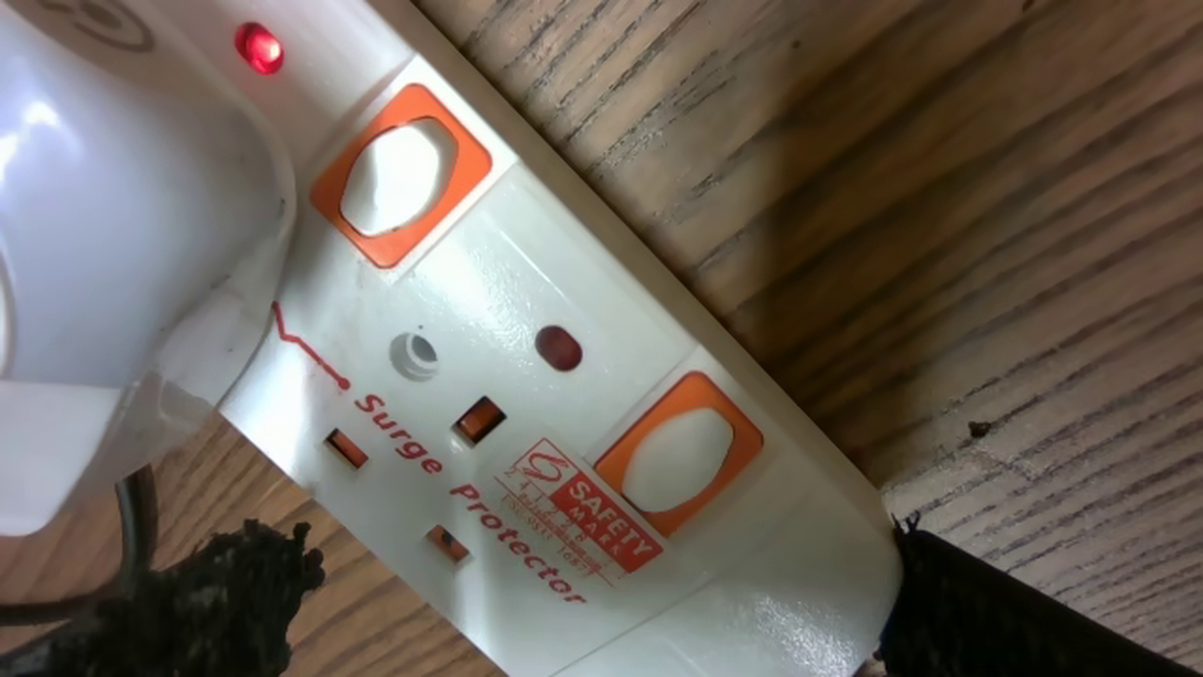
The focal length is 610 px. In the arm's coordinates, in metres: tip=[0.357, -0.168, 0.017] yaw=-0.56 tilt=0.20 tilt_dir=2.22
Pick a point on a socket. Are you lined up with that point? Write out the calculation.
Socket: pixel (546, 433)
Going straight down, the gripper lands at: (595, 559)
Offset right in the image ≈ -0.007 m
Offset up in the image ≈ 0.022 m
Image right, in the arm's axes = (cos(yaw), sin(yaw)) = (cos(-0.56), sin(-0.56)) = (0.847, -0.531)
Image up, in the arm's axes = (-sin(yaw), cos(yaw)) = (0.531, 0.847)
Move = offset right × image right + offset up × image up = -0.007 × (0.847, -0.531) + 0.022 × (0.531, 0.847) = (0.006, 0.022) m
New position = tip + move = (0.357, -0.168) + (0.006, 0.022) = (0.363, -0.146) m
Distance to move = √(0.006² + 0.022²) = 0.023 m
Lined up (within 0.02 m)? 0.023 ≥ 0.02, so no
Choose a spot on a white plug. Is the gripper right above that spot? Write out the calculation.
White plug: pixel (94, 283)
Going straight down, the gripper lands at: (595, 559)
Offset right in the image ≈ -0.042 m
Offset up in the image ≈ 0.050 m
Image right, in the arm's axes = (cos(yaw), sin(yaw)) = (cos(-0.56), sin(-0.56)) = (0.847, -0.531)
Image up, in the arm's axes = (-sin(yaw), cos(yaw)) = (0.531, 0.847)
Move = offset right × image right + offset up × image up = -0.042 × (0.847, -0.531) + 0.050 × (0.531, 0.847) = (-0.009, 0.065) m
New position = tip + move = (0.357, -0.168) + (-0.009, 0.065) = (0.348, -0.103) m
Distance to move = √((-0.009)² + 0.065²) = 0.066 m
Lined up (within 0.02 m)? 0.066 ≥ 0.02, so no
